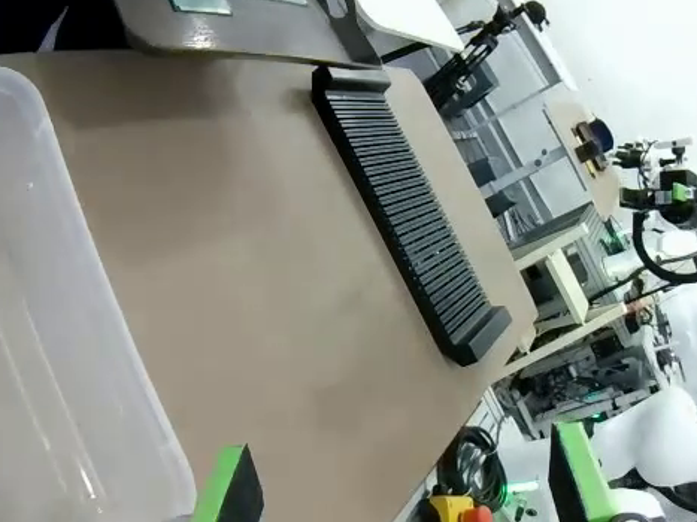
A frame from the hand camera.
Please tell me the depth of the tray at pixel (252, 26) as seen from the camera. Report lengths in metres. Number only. 0.61
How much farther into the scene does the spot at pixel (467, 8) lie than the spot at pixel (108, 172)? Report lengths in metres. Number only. 3.23
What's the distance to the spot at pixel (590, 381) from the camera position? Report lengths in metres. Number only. 2.81
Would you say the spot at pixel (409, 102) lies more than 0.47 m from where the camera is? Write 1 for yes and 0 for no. 1
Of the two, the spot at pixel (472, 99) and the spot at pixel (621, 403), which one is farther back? spot at pixel (472, 99)
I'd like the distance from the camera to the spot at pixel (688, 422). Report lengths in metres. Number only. 0.76
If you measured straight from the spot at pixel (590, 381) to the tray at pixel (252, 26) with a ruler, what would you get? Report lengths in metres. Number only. 2.83
